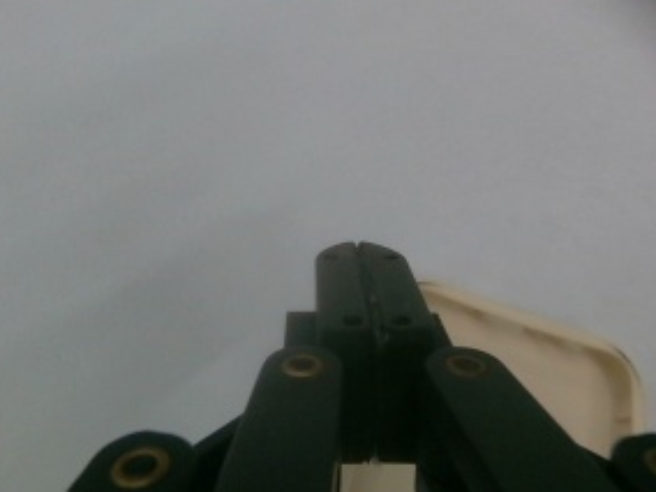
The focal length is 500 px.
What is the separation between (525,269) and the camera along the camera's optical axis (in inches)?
6.83

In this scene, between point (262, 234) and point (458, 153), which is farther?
point (458, 153)

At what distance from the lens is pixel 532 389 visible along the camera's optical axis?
156 mm

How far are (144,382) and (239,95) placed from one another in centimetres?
10.5

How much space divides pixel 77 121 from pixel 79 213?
0.036 metres

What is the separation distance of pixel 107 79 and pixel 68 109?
18mm

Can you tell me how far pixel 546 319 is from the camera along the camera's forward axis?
0.543 feet

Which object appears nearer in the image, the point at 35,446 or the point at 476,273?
the point at 35,446

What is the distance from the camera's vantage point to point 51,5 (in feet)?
0.606

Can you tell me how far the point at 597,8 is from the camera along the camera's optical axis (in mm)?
239

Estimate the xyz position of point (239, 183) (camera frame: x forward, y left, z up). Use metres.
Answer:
(0.168, 0.030, 0.021)

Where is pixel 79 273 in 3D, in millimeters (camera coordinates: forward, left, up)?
(145, 74, -8)

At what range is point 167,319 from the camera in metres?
0.144

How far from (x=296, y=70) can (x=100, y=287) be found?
0.354 ft

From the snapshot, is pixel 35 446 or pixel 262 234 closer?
pixel 35 446

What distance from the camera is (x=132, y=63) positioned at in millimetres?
180

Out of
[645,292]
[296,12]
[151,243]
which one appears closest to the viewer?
[151,243]

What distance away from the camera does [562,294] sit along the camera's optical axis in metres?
0.172

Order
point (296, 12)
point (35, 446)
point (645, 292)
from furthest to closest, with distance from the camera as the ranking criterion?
point (296, 12), point (645, 292), point (35, 446)

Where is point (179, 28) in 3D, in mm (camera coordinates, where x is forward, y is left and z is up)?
(191, 57, 83)

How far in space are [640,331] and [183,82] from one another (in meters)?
0.181

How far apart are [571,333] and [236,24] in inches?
6.54

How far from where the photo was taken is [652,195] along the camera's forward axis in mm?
198
